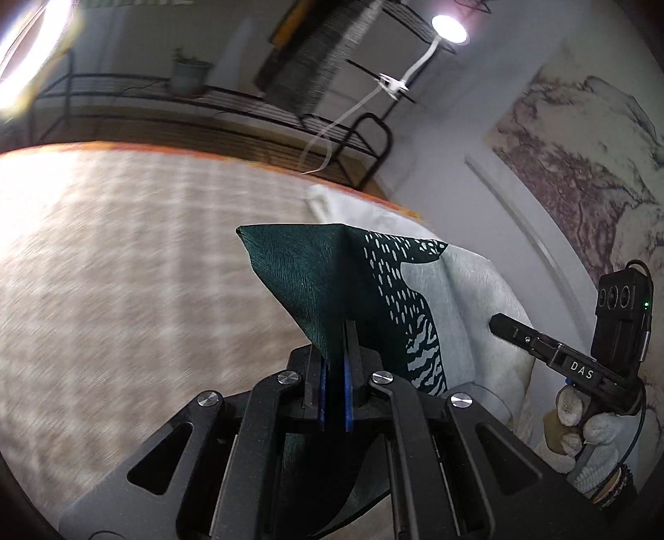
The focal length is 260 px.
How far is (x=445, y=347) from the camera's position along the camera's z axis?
0.146 m

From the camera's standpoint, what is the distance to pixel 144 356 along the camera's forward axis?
14.8cm

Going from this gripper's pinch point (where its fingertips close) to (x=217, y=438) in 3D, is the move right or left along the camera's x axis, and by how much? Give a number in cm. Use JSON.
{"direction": "left", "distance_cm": 3.2}

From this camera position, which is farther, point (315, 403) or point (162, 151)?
point (162, 151)

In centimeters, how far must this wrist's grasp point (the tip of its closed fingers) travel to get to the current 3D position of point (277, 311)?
12.2

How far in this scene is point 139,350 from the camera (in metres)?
0.148

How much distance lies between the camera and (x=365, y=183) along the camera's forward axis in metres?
1.099

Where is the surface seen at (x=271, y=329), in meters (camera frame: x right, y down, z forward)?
(-0.056, 0.060, 0.225)

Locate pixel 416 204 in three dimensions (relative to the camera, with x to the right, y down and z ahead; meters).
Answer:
(0.446, -0.315, 1.277)

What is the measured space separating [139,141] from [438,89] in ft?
4.906

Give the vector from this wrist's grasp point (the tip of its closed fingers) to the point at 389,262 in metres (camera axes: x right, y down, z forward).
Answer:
(0.034, -0.036, 0.019)

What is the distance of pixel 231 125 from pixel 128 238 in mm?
1091

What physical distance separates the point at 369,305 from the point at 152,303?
178 millimetres

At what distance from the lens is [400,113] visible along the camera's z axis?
133.6 centimetres

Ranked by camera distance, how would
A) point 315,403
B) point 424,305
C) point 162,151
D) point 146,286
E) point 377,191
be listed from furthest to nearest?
1. point 377,191
2. point 162,151
3. point 146,286
4. point 424,305
5. point 315,403

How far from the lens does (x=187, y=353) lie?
170 millimetres

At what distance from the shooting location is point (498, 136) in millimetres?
860

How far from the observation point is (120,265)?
174 mm

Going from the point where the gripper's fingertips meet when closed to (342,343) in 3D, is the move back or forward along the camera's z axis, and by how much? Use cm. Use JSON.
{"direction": "back", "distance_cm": 2.6}

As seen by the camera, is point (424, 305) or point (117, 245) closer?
point (424, 305)

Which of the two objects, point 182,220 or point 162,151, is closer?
point 182,220

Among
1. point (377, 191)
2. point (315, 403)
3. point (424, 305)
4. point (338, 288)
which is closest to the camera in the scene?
point (315, 403)

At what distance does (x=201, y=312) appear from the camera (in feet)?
0.649

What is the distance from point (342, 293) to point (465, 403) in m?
0.074

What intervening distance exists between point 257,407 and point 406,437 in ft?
0.137

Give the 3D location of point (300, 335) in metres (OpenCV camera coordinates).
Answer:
(-0.031, 0.068, 0.238)

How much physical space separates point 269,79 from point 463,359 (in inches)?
34.80
